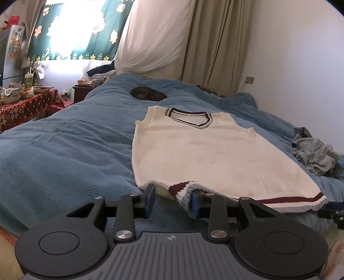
sensor-to-blue blanket at (64, 151) distance	21 centimetres
sensor-to-green patterned curtain at (70, 30) distance	131 centimetres
sensor-to-cream sleeveless knitted vest at (206, 151) distance	38 centimetres
sensor-to-spot at (128, 88) distance	126 centimetres
sensor-to-spot at (247, 98) distance	152 centimetres
